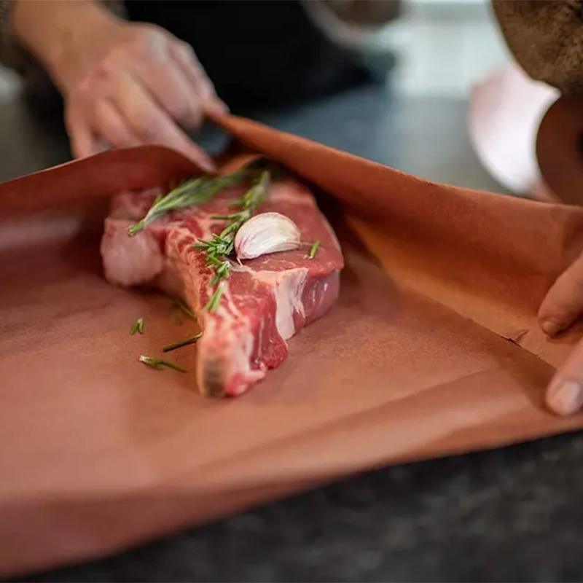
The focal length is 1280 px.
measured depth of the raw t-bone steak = 0.642 m
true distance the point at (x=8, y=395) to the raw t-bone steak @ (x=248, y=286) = 0.130 m
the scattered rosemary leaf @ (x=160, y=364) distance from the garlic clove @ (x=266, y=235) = 0.089 m
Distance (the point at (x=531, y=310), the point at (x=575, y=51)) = 0.157 m
